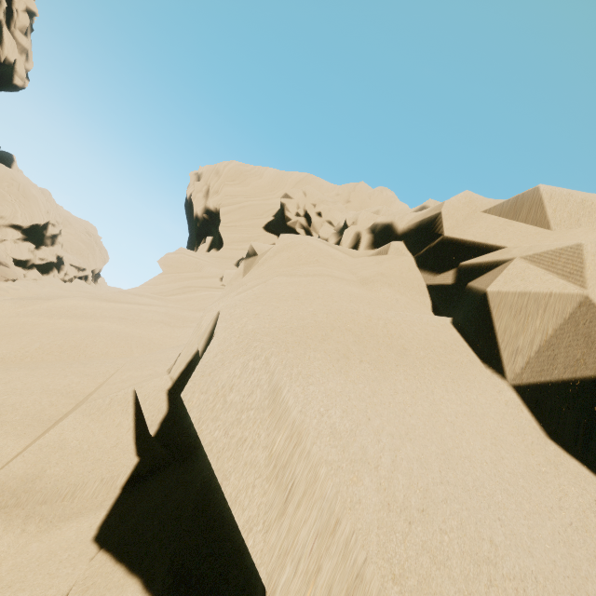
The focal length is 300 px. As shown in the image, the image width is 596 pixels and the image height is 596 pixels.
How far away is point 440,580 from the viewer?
922 mm

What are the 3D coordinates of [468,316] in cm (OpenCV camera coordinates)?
(148, 16, 258)

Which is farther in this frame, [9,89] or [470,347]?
[9,89]

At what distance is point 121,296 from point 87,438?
408 centimetres

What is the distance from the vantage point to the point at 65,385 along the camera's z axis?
10.1 ft

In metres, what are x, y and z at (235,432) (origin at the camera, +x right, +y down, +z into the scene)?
(-0.26, 0.55, 1.23)

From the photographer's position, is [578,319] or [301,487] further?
[578,319]

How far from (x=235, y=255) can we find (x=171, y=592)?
41.8 ft

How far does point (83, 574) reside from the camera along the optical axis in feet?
5.74

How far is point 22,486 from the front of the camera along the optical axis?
84.3 inches

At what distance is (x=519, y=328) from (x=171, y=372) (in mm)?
2908

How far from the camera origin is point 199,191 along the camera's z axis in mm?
25172

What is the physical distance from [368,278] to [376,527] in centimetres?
284

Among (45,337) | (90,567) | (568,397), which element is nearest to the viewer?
(568,397)

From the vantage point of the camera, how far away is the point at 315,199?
1548 centimetres

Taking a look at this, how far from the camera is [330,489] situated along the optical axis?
105cm

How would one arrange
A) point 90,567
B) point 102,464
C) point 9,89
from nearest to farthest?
1. point 90,567
2. point 102,464
3. point 9,89

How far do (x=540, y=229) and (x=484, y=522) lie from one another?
3.62 metres

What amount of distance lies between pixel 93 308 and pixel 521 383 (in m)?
5.86

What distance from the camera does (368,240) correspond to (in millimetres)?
6781

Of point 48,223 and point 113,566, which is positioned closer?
point 113,566

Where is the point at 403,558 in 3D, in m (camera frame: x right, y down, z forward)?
(0.34, 0.83, 0.94)

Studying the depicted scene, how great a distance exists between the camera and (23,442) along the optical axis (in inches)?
96.2
